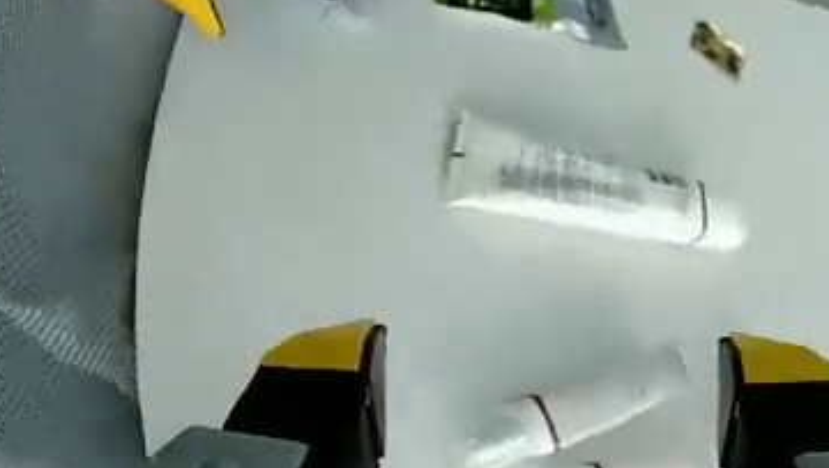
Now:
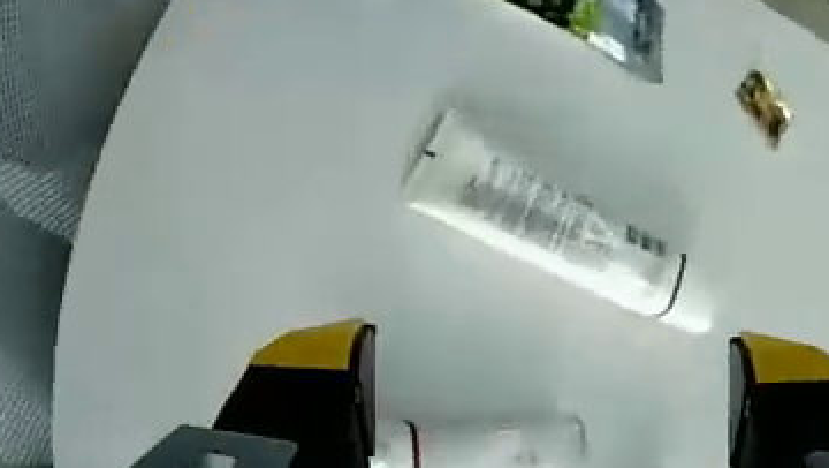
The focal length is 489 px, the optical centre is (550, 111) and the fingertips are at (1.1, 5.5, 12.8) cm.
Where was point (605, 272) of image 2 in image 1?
[641, 214]
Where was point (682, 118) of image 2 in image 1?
[654, 74]
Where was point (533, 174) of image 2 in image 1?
[554, 147]
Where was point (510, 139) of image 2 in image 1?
[520, 124]
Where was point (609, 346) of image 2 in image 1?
[666, 277]
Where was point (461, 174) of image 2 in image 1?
[494, 164]
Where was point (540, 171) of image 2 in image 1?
[558, 144]
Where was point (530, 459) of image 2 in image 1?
[642, 394]
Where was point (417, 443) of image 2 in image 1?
[546, 410]
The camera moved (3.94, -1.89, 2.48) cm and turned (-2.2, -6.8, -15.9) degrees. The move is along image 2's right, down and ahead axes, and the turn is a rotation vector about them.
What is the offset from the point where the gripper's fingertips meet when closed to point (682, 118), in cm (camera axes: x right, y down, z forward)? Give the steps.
Same point in image 1: (654, 74)
Lens distortion: small
Corrected for the turn = (654, 74) rotated by (2.2, 6.8, 15.9) degrees = (725, 93)
Shift in x = 725 − 682 = 43 px
Pixels from centre = 725 − 550 = 175 px
Depth = (focal length × move right − pixels from centre × move ahead) ÷ shift = (489 × 3.94 − 175 × 2.48) ÷ 43 = (1926.66 − 434) ÷ 43 = 1492.66 ÷ 43 = 34.7 cm
Right of the camera ≈ 9.6 cm
Down from the camera ≈ 0.5 cm
Offset = (right, down, depth) − fingertips = (9.6, 0.5, 34.7) − (1.1, 5.5, 12.8) = (8.5, -5.0, 21.9) cm
If I closed now, would that point be between the fingertips? no
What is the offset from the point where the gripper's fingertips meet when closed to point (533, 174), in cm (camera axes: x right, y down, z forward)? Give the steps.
Same point in image 1: (554, 147)
Lens distortion: small
Corrected for the turn = (554, 147) rotated by (2.2, 6.8, 15.9) degrees = (604, 136)
Shift in x = 604 − 533 = 71 px
Pixels from centre = 604 − 550 = 54 px
Depth = (focal length × move right − pixels from centre × move ahead) ÷ shift = (489 × 3.94 − 54 × 2.48) ÷ 71 = (1926.66 − 133.92) ÷ 71 = 1792.74 ÷ 71 = 25.2 cm
Right of the camera = (x − centre x) × depth ÷ focal length = (533 − 550) × 25.2 ÷ 489 = -0.9 cm
Down from the camera = (y − centre y) × depth ÷ focal length = (174 − 111) × 25.2 ÷ 489 = 3.2 cm
Offset = (right, down, depth) − fingertips = (-0.9, 3.2, 25.2) − (1.1, 5.5, 12.8) = (-2.0, -2.3, 12.4) cm
If I closed now, would that point be between the fingertips? no
